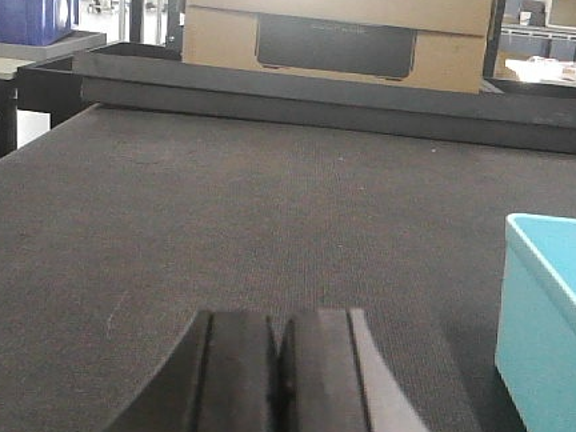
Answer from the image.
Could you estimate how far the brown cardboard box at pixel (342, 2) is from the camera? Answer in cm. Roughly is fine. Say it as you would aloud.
One hundred seven centimetres
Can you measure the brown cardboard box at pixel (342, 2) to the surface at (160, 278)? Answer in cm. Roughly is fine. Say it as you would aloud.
Seventy-one centimetres
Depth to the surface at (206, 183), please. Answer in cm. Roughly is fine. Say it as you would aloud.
Seventy-three centimetres
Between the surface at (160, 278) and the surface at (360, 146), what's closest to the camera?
The surface at (160, 278)
